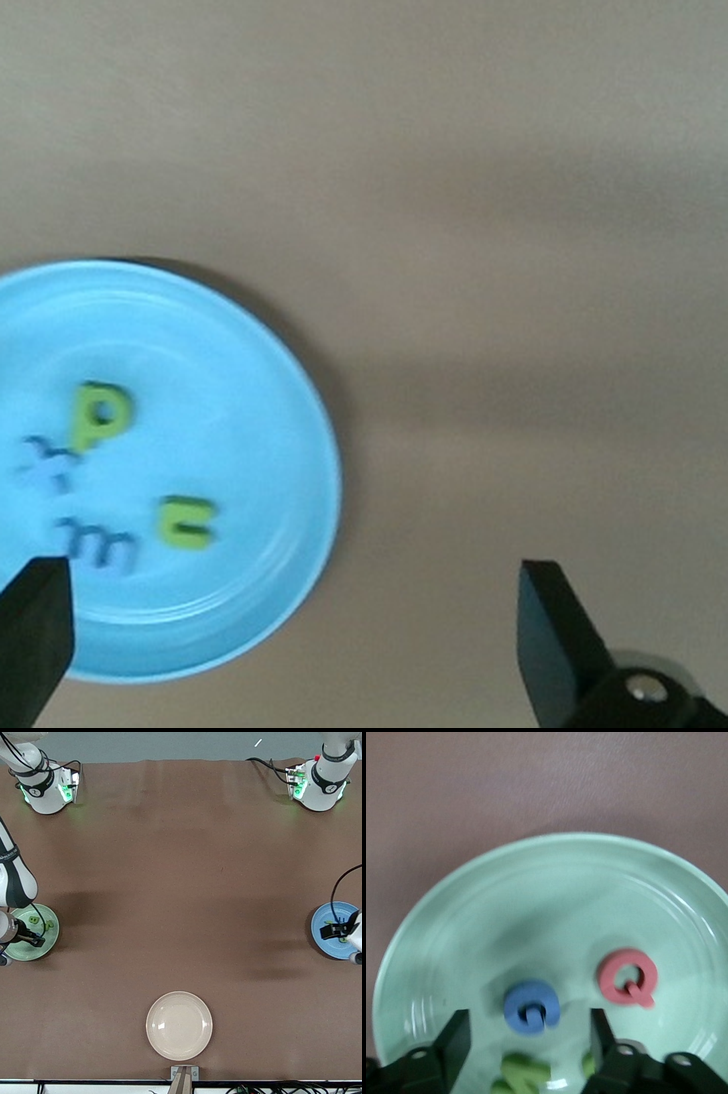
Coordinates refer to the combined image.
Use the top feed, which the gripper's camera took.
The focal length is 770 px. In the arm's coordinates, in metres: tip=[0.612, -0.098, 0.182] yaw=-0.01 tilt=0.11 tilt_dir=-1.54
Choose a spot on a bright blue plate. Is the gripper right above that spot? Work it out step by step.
Bright blue plate: pixel (239, 408)
Going straight down, the gripper lands at: (316, 390)
Offset right in the picture: about -0.036 m
Offset up in the picture: about -0.014 m
Picture right, in the arm's axes = (cos(yaw), sin(yaw)) = (cos(-0.01), sin(-0.01)) = (1.000, -0.010)
Picture up, in the arm's axes = (-sin(yaw), cos(yaw)) = (0.010, 1.000)
Move = offset right * picture right + offset up * picture up = -0.036 * (1.000, -0.010) + (-0.014) * (0.010, 1.000) = (-0.036, -0.014) m
Goal = tip + move = (0.612, -0.098) + (-0.036, -0.014) = (0.576, -0.112) m
Distance to move = sqrt((-0.036)^2 + (-0.014)^2) = 0.039 m
Lined up (within 0.02 m)? 0.039 >= 0.02, so no
